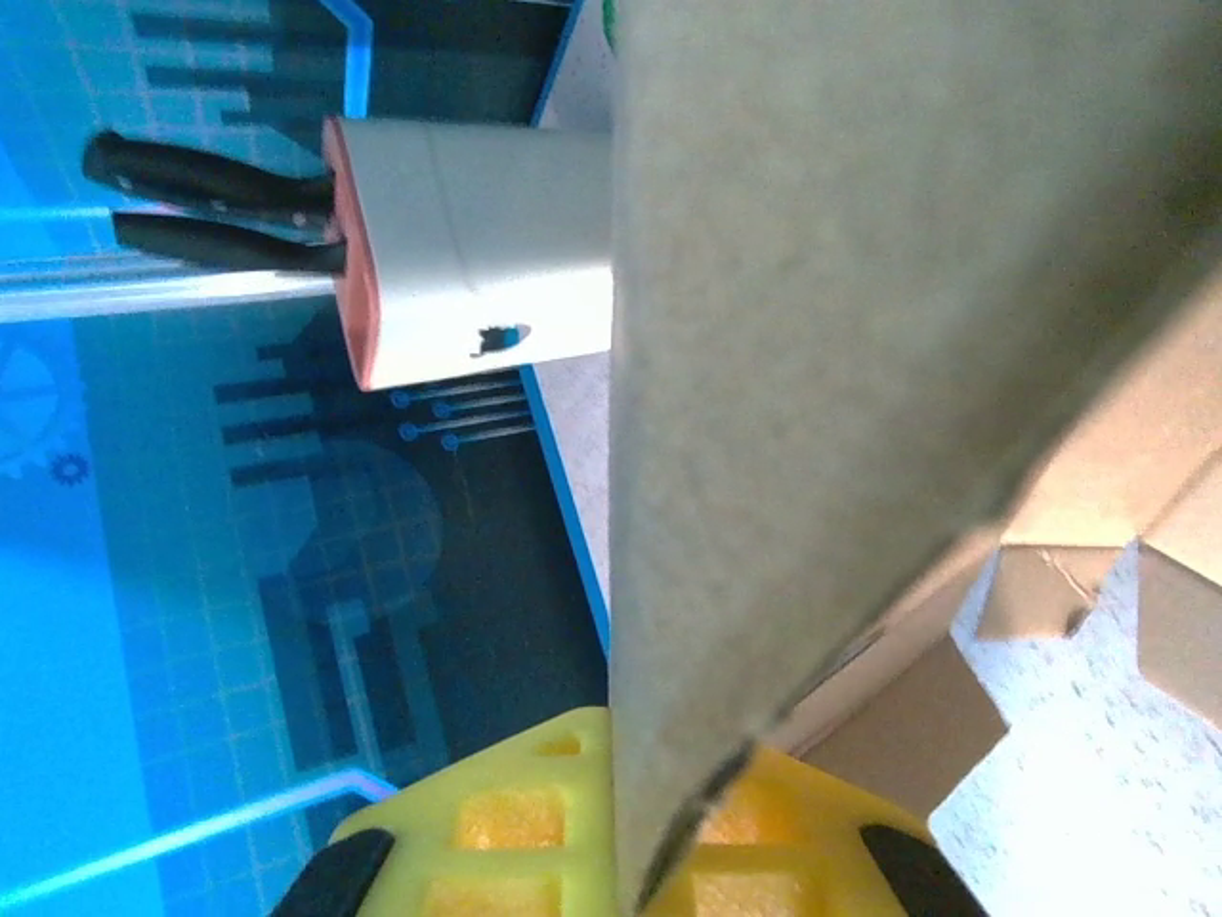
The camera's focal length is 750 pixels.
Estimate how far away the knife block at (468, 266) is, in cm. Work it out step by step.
True size: about 15.1 cm
Edges: (467, 125), (470, 373)
Size in the image = sqrt((470 - 467)^2 + (373 - 125)^2) = 248 px
Depth = focal length * true size / size in the image = 750 * 15.1 / 248 = 45.7 cm
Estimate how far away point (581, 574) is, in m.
0.776
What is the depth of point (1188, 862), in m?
0.266
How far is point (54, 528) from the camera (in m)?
0.630
